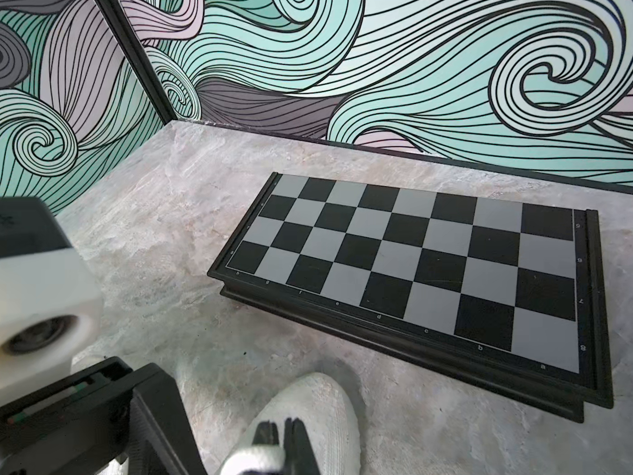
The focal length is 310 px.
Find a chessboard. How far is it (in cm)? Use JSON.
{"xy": [463, 283], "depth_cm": 24.7}
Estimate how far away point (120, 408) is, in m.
0.141
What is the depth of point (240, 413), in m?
0.274
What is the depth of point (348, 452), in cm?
22.0
